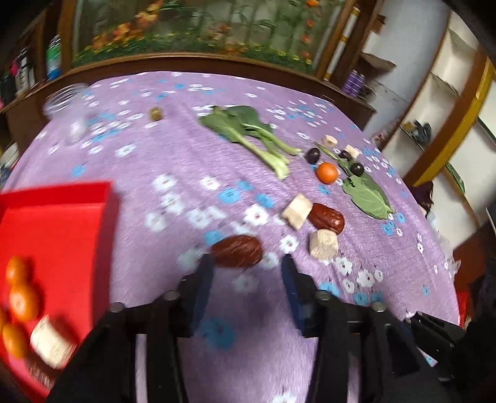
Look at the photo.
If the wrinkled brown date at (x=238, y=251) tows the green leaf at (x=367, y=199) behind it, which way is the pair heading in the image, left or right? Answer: Left.
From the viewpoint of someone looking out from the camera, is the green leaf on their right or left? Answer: Right.
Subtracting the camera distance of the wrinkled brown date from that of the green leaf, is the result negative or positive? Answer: Positive.
